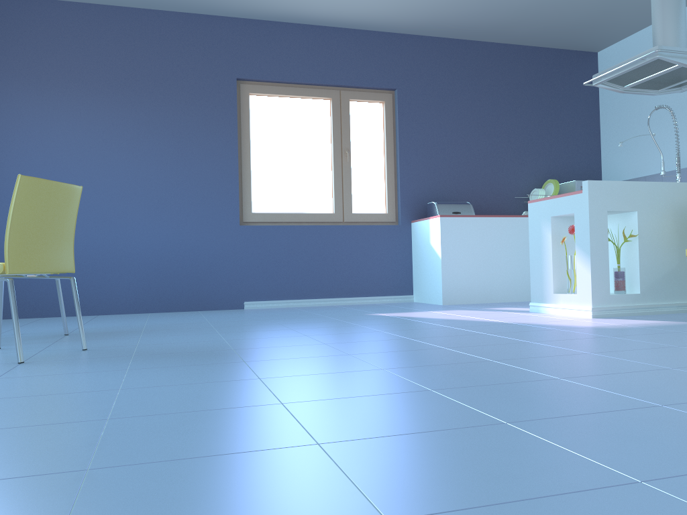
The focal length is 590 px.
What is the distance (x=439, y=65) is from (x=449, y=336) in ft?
12.1

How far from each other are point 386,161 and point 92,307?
2822 mm

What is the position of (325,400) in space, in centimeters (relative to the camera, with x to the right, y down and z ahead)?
(-4, 35, 144)

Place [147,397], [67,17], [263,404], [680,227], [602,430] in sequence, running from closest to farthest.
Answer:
[602,430] → [263,404] → [147,397] → [680,227] → [67,17]

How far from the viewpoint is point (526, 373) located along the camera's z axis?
1730 millimetres

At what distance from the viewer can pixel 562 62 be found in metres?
6.04

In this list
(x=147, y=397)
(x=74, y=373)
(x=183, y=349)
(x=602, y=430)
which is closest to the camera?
(x=602, y=430)

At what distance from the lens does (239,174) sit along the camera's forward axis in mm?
5135

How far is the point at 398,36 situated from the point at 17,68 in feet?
10.6

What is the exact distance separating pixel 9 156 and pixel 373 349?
12.1 ft

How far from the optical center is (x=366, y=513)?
768mm

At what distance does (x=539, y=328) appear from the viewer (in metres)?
2.93

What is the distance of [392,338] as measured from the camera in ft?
8.82

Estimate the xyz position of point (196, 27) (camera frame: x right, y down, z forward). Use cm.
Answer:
(-123, -193, 500)

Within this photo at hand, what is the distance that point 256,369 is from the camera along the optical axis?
1919 millimetres

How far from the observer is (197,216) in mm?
4963

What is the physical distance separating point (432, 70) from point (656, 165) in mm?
2235

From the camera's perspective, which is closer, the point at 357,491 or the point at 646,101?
the point at 357,491

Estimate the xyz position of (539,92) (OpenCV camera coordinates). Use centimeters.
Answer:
(196, -165, 595)

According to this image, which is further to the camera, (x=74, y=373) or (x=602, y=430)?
(x=74, y=373)

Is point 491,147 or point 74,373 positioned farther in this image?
point 491,147

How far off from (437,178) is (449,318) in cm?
225

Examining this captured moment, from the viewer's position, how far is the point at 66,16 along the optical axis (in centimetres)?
471
